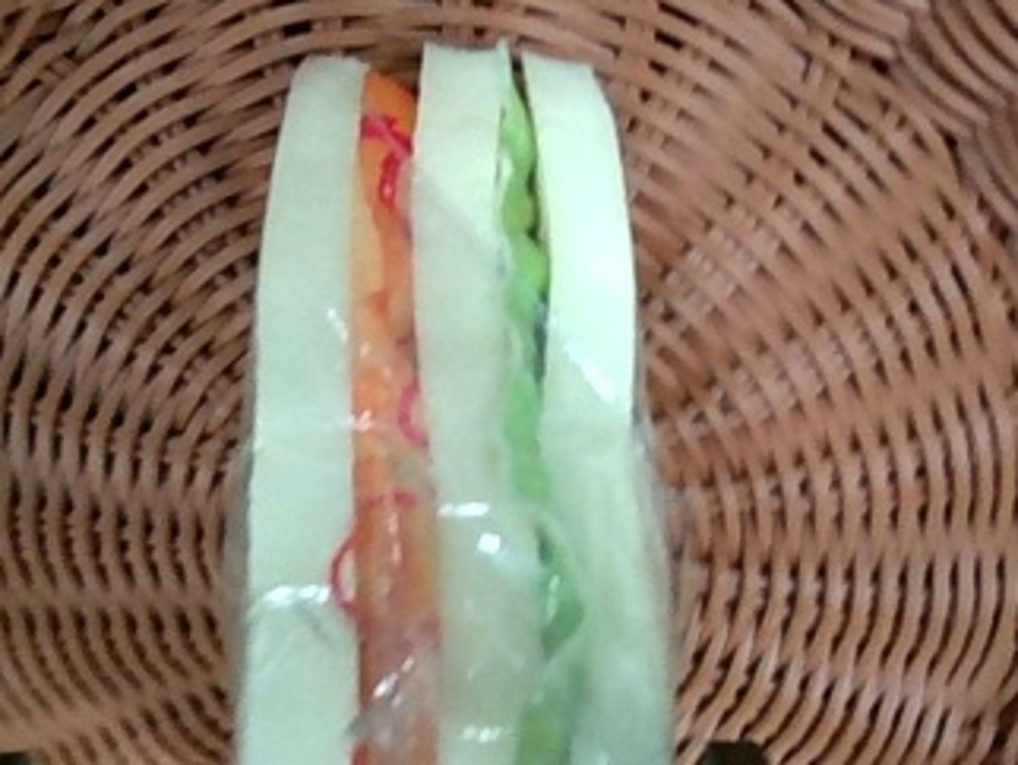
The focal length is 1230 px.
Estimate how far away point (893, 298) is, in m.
0.20
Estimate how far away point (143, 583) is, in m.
0.22
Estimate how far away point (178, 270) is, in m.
0.21
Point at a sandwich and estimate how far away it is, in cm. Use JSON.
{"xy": [450, 643], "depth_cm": 13.3}
